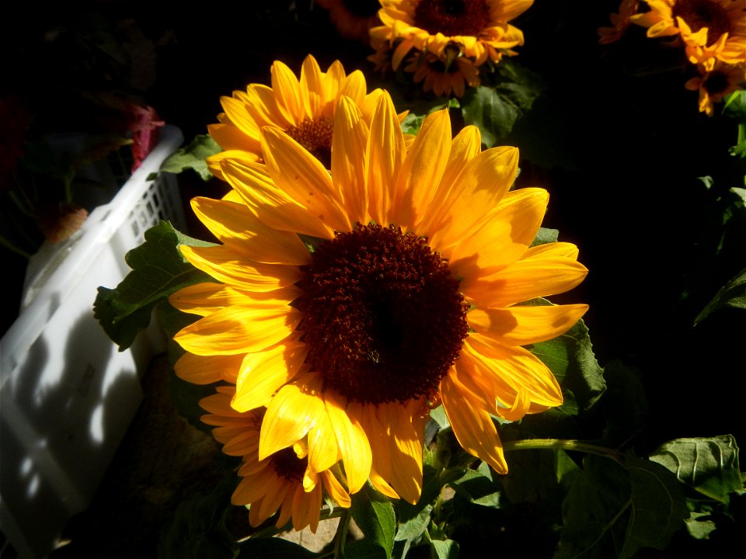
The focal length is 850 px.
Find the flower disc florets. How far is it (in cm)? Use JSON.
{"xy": [380, 314], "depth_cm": 31.3}
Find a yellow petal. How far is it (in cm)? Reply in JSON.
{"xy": [382, 159], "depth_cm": 29.1}
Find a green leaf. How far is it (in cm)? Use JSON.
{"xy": [146, 283], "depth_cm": 35.8}
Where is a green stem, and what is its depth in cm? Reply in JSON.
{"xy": [560, 445], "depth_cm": 35.5}
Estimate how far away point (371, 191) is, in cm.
30.0
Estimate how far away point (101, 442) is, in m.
0.482
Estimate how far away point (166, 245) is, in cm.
35.5
